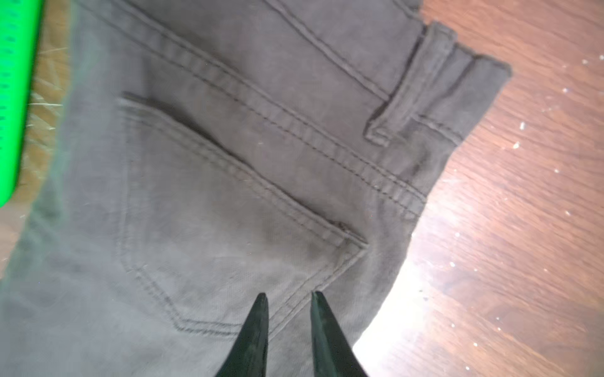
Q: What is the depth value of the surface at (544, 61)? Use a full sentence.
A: The estimated depth of the surface at (544, 61) from the camera is 0.105 m.
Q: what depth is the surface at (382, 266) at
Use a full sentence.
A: The range from the camera to the surface at (382, 266) is 0.126 m.
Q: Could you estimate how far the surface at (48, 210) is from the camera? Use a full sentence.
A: The range from the camera to the surface at (48, 210) is 0.134 m.
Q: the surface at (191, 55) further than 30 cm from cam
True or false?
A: false
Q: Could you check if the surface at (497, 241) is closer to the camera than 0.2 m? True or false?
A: true
